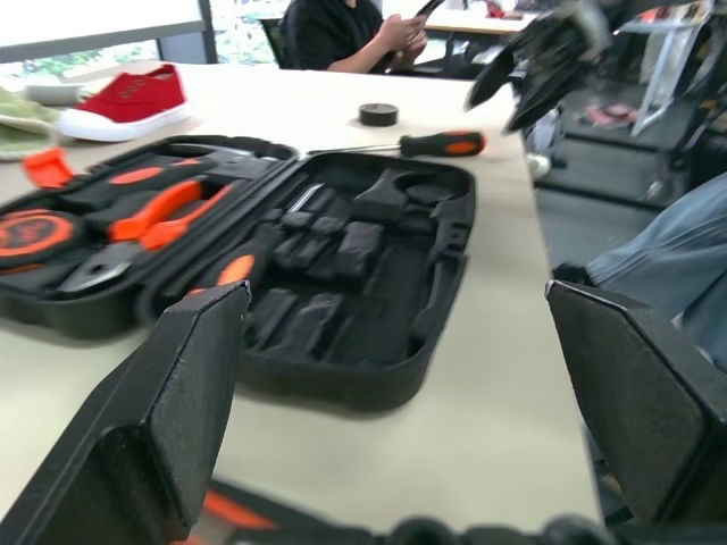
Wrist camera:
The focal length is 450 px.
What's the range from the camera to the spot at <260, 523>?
~13.7 centimetres
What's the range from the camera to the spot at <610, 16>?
~32.2 centimetres
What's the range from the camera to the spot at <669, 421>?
~6.4 centimetres
